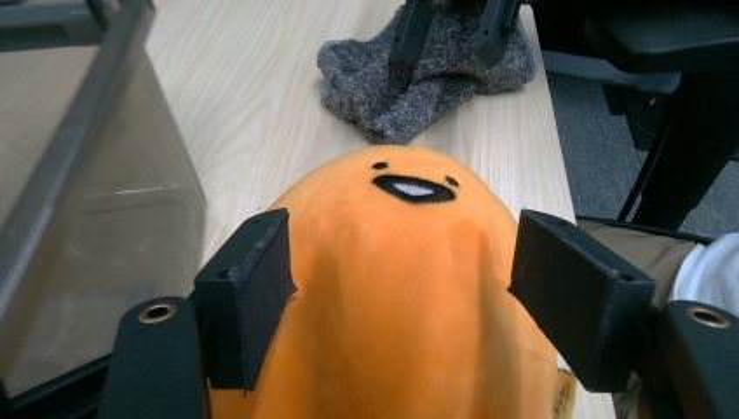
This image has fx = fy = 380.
Prompt: How far away does the spot at pixel (281, 89) sit from the point where this was shot?
a: 23 centimetres
b: 33 centimetres
Response: b

Prompt: What distance is the spot at pixel (377, 135) from the camera at?
a: 80 centimetres
b: 28 centimetres
c: 56 centimetres
d: 39 centimetres
Response: b

Prompt: Which object has the greater depth, the spot at pixel (147, 236) or the spot at pixel (32, 372)?
a: the spot at pixel (147, 236)
b: the spot at pixel (32, 372)
Response: a

Prompt: Looking at this photo, is the spot at pixel (243, 149) farther from the camera than the spot at pixel (239, 283)?
a: Yes
b: No
Response: a

Prompt: Find the distance between the spot at pixel (103, 151) and the camera.
a: 13 centimetres
b: 4 centimetres
c: 6 centimetres
d: 9 centimetres
Response: a

